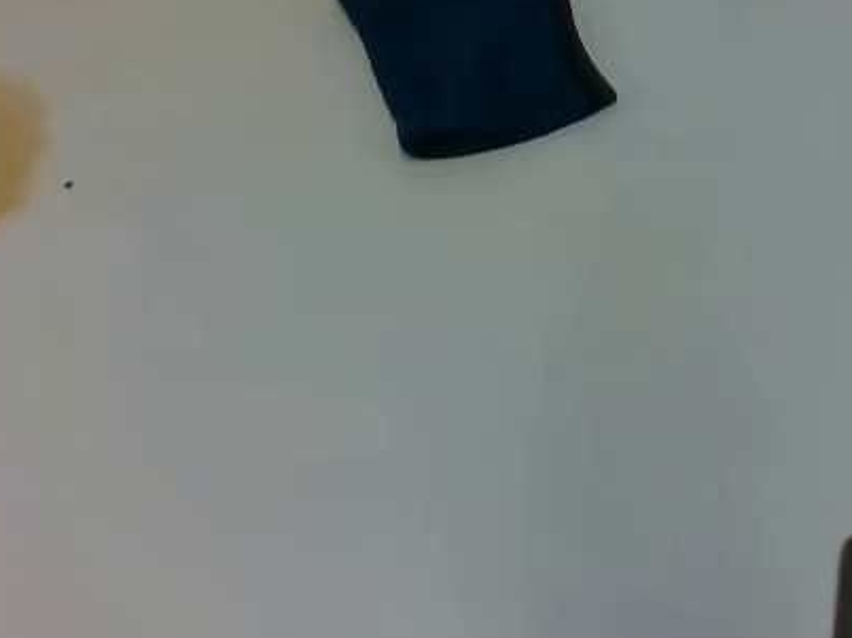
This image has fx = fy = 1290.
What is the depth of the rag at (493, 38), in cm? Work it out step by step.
True span ≈ 10.1 cm
Opposite edges: (374, 74), (573, 15)
Span in pixels = sqrt((573 - 374)^2 + (74 - 15)^2) = 208 px
Distance from the camera = focal length * true span / span in pixels = 1290 * 10.1 / 208 = 62.6 cm
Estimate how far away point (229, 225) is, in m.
0.568
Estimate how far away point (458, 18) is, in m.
0.625
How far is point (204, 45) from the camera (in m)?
0.625
